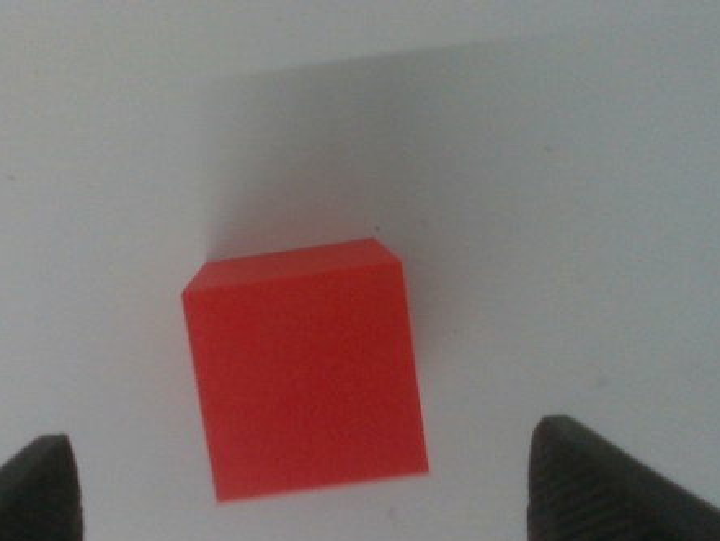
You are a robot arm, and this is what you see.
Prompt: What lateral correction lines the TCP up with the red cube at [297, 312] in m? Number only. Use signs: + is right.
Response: -0.001

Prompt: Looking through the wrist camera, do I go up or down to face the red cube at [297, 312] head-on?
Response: up

